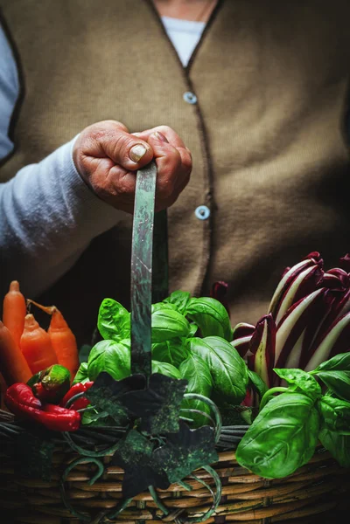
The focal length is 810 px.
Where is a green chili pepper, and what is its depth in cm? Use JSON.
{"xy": [51, 383], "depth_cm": 85.9}
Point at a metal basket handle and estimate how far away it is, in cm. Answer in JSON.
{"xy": [146, 265], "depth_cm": 78.6}
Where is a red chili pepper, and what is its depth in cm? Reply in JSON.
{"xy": [39, 410], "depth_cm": 82.9}
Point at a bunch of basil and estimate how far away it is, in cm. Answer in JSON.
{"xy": [178, 350], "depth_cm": 89.3}
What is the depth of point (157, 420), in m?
0.773
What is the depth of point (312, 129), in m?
1.406
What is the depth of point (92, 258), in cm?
132.8
